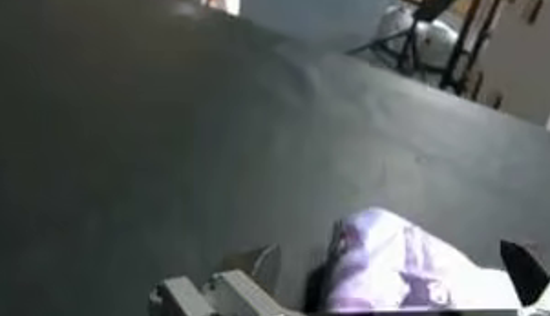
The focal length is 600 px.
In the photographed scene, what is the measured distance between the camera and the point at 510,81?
1.56 meters

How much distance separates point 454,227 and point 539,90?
1.14 metres

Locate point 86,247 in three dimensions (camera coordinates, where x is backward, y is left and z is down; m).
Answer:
(-0.261, 0.074, 0.035)

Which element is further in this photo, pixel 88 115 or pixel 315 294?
pixel 88 115

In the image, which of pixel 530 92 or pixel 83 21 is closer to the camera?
pixel 83 21

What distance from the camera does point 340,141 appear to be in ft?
1.37

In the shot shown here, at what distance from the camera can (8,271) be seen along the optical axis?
238 millimetres

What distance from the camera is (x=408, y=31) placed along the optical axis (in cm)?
354.0

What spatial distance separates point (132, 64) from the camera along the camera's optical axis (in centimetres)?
43.2

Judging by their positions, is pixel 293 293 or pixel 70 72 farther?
pixel 70 72

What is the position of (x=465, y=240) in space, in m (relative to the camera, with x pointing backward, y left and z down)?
(-0.350, -0.114, 0.049)

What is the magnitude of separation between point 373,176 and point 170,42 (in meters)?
0.20

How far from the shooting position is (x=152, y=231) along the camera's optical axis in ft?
0.92

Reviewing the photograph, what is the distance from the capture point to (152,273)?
0.844ft

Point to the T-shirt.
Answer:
(388, 269)

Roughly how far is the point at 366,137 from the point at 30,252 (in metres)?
0.25

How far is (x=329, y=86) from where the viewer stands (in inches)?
19.89
